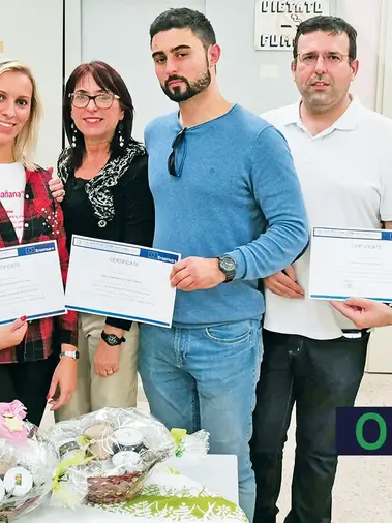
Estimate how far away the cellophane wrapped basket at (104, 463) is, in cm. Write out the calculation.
Endpoints: (49, 442), (175, 442)
Physical size ≈ 24.9 cm
Apparent size = 175 - 49 = 126 px
Focal length ≈ 700 px
Distance from the camera = focal length · physical size / apparent size = 700 · 24.9 / 126 = 138.3 cm
